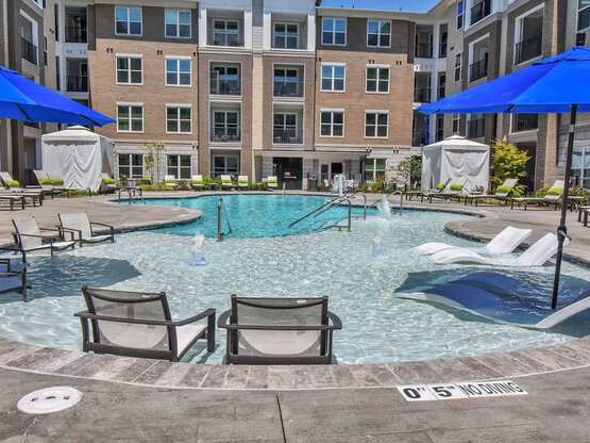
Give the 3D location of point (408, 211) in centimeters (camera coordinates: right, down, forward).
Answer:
(460, -41, 2028)

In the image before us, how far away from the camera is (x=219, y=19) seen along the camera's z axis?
34181mm

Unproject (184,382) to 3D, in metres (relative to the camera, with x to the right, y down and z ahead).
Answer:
(-0.75, 1.10, 3.40)

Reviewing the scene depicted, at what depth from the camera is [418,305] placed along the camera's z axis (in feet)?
21.5

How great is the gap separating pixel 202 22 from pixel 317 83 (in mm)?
8597

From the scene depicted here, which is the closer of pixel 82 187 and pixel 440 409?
pixel 440 409

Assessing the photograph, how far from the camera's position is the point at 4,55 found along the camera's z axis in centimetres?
2530

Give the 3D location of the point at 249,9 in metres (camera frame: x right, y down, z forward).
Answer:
(-3.07, -14.22, 33.46)

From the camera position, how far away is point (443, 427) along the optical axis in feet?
9.46

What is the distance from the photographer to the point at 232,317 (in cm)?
384

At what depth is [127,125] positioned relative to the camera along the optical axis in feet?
109

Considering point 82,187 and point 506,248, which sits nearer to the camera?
point 506,248

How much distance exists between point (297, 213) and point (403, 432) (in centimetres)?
1665

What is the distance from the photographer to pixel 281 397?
3220mm

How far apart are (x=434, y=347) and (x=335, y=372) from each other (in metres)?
1.88

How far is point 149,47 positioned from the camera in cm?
3290

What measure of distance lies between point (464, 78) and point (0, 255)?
30586mm

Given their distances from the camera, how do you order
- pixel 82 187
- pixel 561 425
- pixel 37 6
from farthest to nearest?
pixel 37 6
pixel 82 187
pixel 561 425

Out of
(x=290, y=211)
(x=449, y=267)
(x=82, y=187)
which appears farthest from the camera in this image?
(x=82, y=187)

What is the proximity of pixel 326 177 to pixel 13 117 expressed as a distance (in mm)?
29577

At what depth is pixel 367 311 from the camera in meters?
6.33

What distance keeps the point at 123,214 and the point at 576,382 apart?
45.4 feet

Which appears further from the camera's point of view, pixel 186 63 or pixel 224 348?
pixel 186 63
